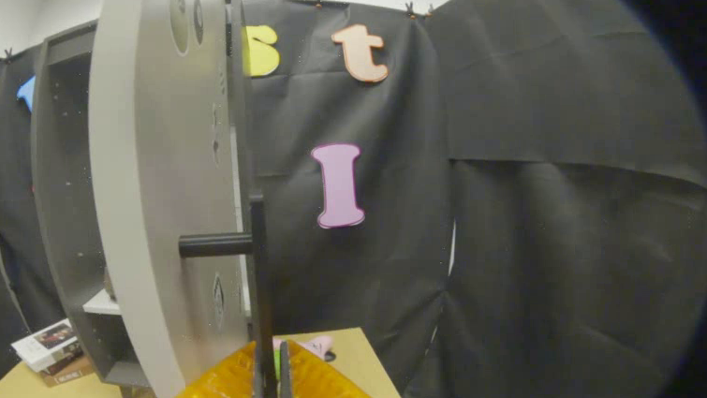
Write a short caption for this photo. Gripper at a grey cabinet door
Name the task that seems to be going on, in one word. Opening
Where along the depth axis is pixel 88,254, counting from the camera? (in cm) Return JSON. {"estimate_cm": 42.3}
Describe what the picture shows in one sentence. A gripper with orange fingers is close to the dark handle of an open grey cabinet door, in front of black sheets decorated with colourful cut-out letters.
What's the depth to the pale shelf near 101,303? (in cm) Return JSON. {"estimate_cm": 38.9}
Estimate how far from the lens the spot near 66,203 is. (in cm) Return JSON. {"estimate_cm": 36.7}
